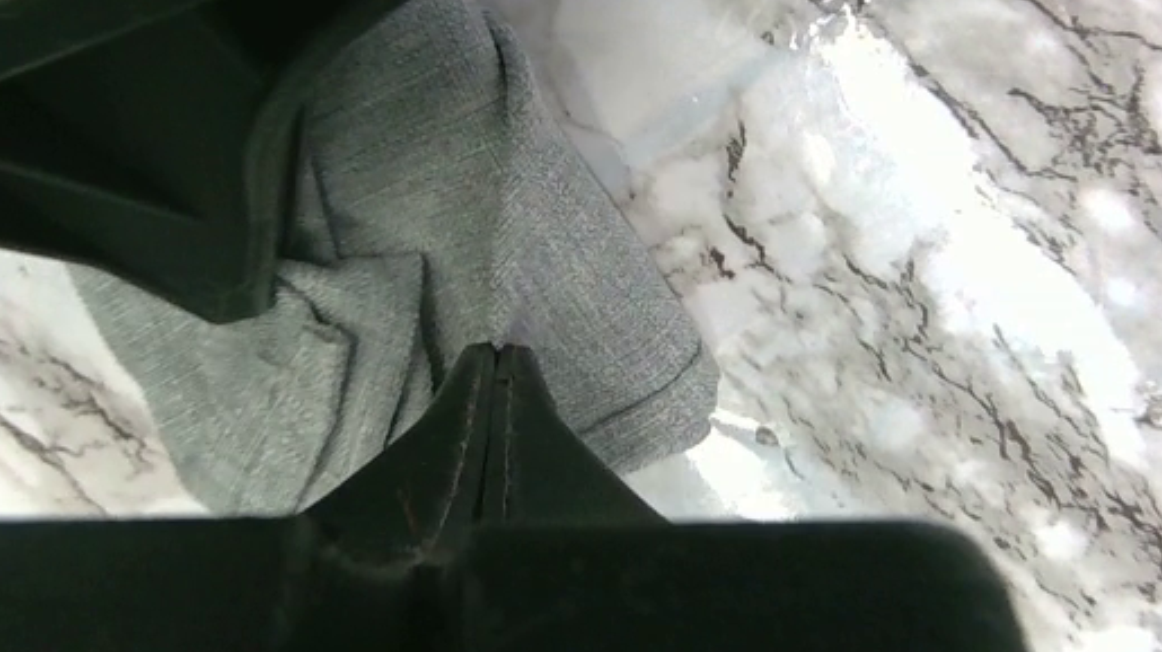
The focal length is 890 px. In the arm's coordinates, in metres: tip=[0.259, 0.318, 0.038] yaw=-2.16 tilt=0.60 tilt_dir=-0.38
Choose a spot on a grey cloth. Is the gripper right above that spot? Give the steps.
Grey cloth: pixel (452, 228)
Spot straight below the gripper: (522, 315)
Error right in the image ≈ -0.011 m
Error up in the image ≈ 0.020 m
Image right, in the arm's axes = (cos(yaw), sin(yaw)) = (cos(-2.16), sin(-2.16)) = (-0.556, -0.831)
Image up, in the arm's axes = (-sin(yaw), cos(yaw)) = (0.831, -0.556)
Move = error right * image right + error up * image up = -0.011 * (-0.556, -0.831) + 0.020 * (0.831, -0.556) = (0.023, -0.002) m
Goal = tip + move = (0.259, 0.318) + (0.023, -0.002) = (0.282, 0.316) m
Distance to move = sqrt(0.023^2 + (-0.002)^2) = 0.023 m
Lined up (within 0.02 m)? 0.023 >= 0.02, so no
